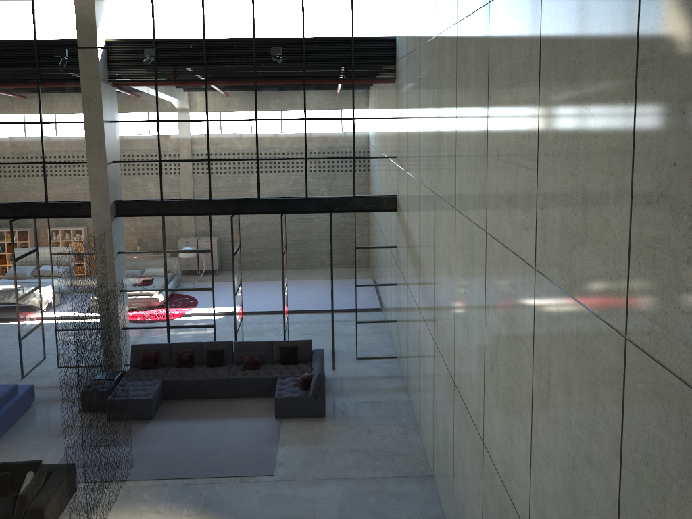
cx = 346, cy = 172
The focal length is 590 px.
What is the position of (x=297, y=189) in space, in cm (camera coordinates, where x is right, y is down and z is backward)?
(-110, 38, -1337)

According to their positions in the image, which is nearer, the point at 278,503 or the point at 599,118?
the point at 599,118

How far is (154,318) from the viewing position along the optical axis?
1357 cm

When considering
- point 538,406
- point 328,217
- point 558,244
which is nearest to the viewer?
point 558,244

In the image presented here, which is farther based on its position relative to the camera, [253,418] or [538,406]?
[253,418]

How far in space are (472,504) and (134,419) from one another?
7.04m

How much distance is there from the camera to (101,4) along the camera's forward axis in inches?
495

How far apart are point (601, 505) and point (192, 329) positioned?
11.3m

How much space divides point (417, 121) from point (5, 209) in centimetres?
939

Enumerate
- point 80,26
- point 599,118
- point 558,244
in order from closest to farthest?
point 599,118
point 558,244
point 80,26

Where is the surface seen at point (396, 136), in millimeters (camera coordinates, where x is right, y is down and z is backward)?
(1131, -824, -13318)

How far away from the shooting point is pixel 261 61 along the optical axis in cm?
1304

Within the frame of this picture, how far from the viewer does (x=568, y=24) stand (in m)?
3.96

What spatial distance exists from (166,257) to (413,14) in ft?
25.1

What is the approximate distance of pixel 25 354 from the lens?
13.2 metres

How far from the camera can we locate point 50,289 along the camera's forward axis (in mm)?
17393

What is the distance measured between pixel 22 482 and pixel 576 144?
902cm

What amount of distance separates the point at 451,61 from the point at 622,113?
14.4 feet

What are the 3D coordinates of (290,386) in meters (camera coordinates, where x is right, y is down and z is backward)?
(-1.08, 4.18, -11.62)

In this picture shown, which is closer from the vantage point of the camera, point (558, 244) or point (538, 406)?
point (558, 244)

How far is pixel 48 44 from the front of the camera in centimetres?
1283

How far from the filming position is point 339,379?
42.1 feet

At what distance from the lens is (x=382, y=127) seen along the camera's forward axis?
13.3 m
